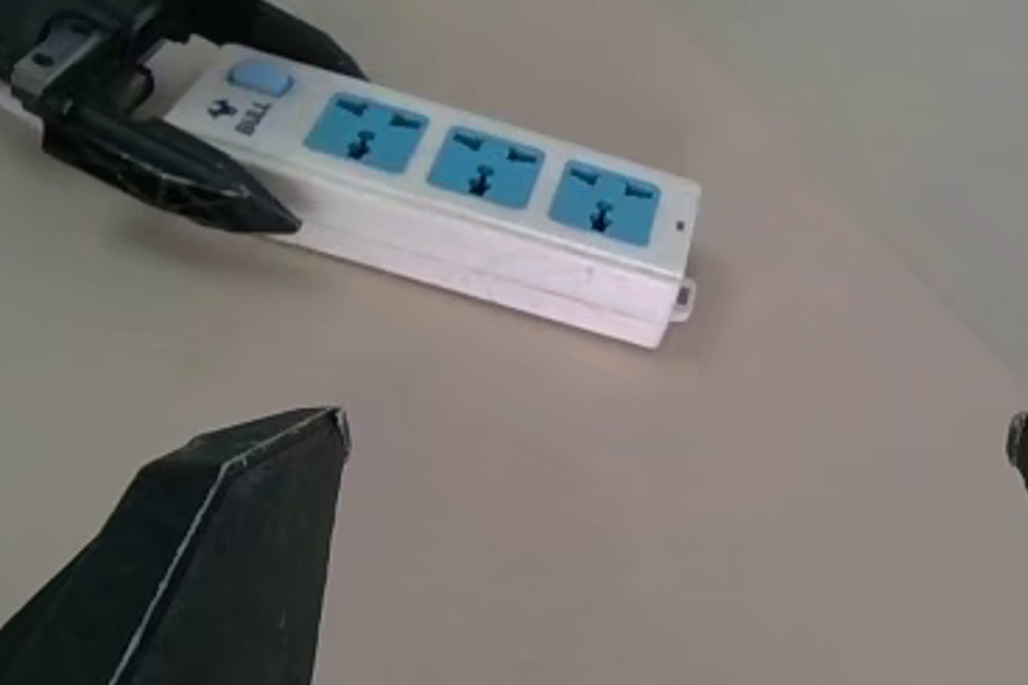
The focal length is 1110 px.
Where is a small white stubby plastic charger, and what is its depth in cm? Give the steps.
Location: (406, 185)
Edge pixels: (168, 116), (685, 267)
Size in pixels = sqrt((685 - 168)^2 + (267 - 116)^2) = 539 px
Actual size: about 17.2 cm
Depth = focal length * actual size / size in pixels = 1110 * 17.2 / 539 = 35.4 cm
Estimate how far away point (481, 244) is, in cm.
36.0
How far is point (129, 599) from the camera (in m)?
0.065
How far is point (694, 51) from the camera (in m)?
0.526
